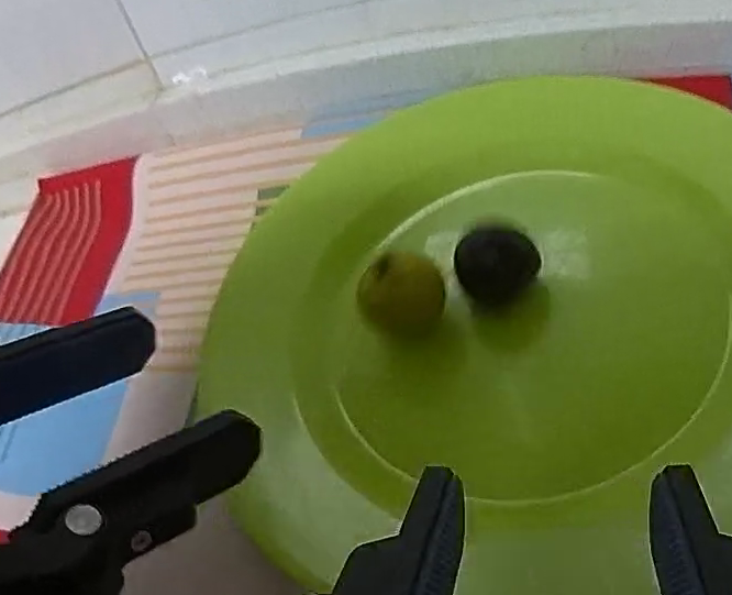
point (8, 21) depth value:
32 cm
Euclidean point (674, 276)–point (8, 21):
36 cm
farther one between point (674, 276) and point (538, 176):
point (538, 176)
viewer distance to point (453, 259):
22 cm
